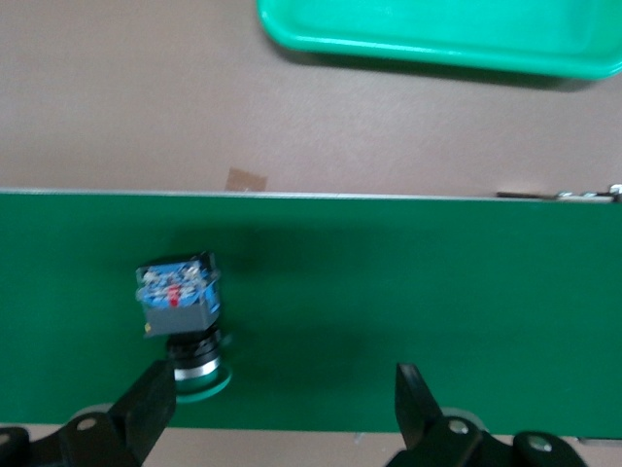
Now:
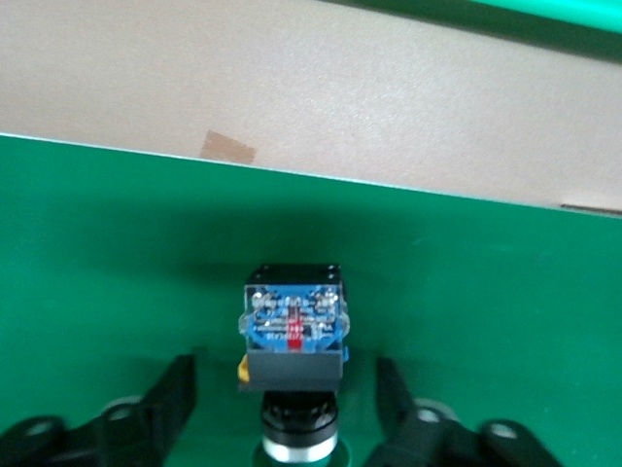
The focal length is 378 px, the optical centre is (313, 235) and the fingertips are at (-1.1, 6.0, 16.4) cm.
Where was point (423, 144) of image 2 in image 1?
[389, 160]
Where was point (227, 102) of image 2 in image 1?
[242, 145]
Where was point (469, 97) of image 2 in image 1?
[420, 122]
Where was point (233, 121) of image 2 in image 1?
[248, 158]
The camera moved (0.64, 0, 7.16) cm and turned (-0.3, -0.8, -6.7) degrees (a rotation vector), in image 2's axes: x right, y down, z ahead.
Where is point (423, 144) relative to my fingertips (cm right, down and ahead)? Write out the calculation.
Match in image 1: (389, 160)
Lens distortion: small
Without the rotation = (389, 160) rotated by (0.3, 0.8, 6.7) degrees = (403, 167)
Parallax in y = 167 - 144 = 23 px
Pixels from centre = 167 - 235 = -68 px
Depth = (focal length * move down - pixels from centre * move ahead) / parallax = (378 * 0 - (-68) * 7.16) / 23 = (0 - (-486.88)) / 23 = 486.88 / 23 = 21.2 cm
Right of the camera = (x - centre x) * depth / focal length = (423 - 313) * 21.2 / 378 = 6.2 cm
Down from the camera = (y - centre y) * depth / focal length = (144 - 235) * 21.2 / 378 = -5.1 cm
Offset = (right, down, depth) - fingertips = (6.2, -5.1, 21.2) - (-1.1, 6.0, 16.4) = (7.3, -11.1, 4.8) cm
Would closing now pinch that exact spot? no
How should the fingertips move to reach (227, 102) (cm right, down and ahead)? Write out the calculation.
Match in image 1: (242, 145)
Lens distortion: small
Without the rotation = (242, 145) rotated by (0.3, 0.8, 6.7) degrees = (258, 136)
Parallax in y = 136 - 102 = 34 px
Pixels from centre = 136 - 235 = -99 px
Depth = (focal length * move down - pixels from centre * move ahead) / parallax = (378 * 0 - (-99) * 7.16) / 34 = (0 - (-708.84)) / 34 = 708.84 / 34 = 20.8 cm
Right of the camera = (x - centre x) * depth / focal length = (227 - 313) * 20.8 / 378 = -4.7 cm
Down from the camera = (y - centre y) * depth / focal length = (102 - 235) * 20.8 / 378 = -7.3 cm
Offset = (right, down, depth) - fingertips = (-4.7, -7.3, 20.8) - (-1.1, 6.0, 16.4) = (-3.6, -13.3, 4.4) cm
Would closing now pinch that exact spot? no
